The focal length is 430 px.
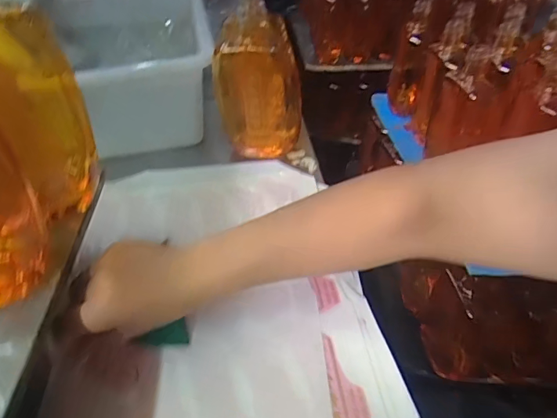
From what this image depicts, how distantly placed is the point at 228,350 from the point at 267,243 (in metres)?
0.107

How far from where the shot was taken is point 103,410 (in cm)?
34.4

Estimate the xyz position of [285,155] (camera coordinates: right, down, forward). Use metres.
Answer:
(0.008, -0.076, 0.613)

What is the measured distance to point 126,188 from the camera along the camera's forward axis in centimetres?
55.8

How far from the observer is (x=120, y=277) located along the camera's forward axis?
31.3 centimetres

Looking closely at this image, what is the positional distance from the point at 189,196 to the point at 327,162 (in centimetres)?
79.0

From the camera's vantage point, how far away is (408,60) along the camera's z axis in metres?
1.055

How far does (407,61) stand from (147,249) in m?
0.926

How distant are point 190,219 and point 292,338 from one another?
225 mm

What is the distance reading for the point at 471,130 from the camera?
64.3 cm

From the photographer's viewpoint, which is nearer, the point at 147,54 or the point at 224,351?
the point at 224,351

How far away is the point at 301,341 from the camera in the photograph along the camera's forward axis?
0.385 m

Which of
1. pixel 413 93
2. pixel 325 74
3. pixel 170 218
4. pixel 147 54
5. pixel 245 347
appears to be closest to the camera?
pixel 245 347

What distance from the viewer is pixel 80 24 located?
45.80 inches

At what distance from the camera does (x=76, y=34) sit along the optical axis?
1.198m

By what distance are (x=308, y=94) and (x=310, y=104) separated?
34 mm

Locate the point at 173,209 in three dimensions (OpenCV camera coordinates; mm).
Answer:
(-136, 1, 547)

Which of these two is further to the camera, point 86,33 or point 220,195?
point 86,33

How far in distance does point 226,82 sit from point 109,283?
0.330 meters

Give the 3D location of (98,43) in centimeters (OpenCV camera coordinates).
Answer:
(-53.2, -48.7, 122.5)

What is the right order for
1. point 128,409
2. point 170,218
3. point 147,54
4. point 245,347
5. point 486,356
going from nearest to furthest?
point 128,409 → point 245,347 → point 170,218 → point 486,356 → point 147,54

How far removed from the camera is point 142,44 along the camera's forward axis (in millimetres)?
1202
